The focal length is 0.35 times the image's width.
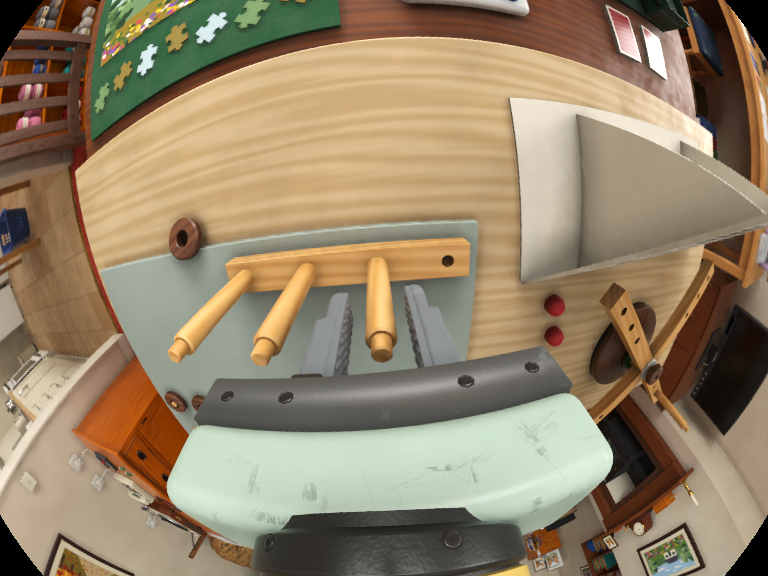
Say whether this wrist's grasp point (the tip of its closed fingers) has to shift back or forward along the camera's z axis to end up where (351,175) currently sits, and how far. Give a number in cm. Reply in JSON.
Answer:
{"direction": "forward", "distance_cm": 5.5}

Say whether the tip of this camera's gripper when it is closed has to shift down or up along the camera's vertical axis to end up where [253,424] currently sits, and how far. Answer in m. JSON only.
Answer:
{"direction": "down", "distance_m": 0.027}

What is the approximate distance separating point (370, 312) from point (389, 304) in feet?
0.046

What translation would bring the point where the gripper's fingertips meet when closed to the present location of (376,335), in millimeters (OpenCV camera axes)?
(0, 13, -38)

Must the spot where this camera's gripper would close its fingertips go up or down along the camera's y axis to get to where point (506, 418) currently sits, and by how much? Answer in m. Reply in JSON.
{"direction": "down", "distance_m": 0.021}

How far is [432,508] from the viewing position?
0.035 meters

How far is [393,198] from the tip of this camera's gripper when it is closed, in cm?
11.1

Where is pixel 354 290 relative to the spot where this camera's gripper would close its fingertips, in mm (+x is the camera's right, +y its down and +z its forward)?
(-24, -7, 91)

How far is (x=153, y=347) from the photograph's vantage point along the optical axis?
280 millimetres

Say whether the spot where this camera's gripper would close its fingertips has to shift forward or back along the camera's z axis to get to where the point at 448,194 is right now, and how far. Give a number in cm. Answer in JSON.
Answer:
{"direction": "forward", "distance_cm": 6.5}

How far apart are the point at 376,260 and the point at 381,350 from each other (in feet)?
0.353

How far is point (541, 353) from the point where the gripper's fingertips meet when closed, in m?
0.106

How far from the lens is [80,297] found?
3.552ft

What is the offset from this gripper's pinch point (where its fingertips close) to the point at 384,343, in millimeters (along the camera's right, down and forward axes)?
(4, 15, -44)

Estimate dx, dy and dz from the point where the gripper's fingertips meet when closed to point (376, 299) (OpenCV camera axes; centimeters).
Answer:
(-0.1, -0.3, -1.2)

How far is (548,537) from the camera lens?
7.563ft

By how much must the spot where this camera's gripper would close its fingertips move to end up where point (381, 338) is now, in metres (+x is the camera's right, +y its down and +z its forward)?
(0.003, 0.014, -0.041)

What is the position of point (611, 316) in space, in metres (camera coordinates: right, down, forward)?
(0.249, 0.031, 0.219)

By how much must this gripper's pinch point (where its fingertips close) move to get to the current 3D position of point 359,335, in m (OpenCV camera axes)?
(-0.022, 0.040, 0.113)
